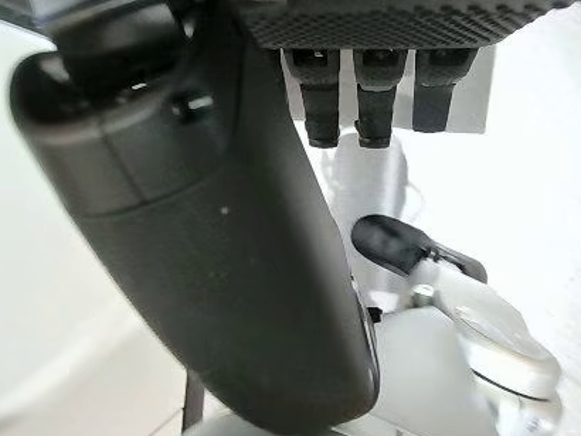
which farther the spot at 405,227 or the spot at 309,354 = the spot at 405,227
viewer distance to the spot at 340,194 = 68.6 centimetres
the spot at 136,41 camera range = 5.1 centimetres
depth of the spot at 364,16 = 6.5 centimetres
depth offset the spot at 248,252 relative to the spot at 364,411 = -3.5 centimetres
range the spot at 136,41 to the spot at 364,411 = 8.6 centimetres
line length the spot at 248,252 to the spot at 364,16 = 4.0 centimetres
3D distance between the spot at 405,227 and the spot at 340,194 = 12.8 centimetres
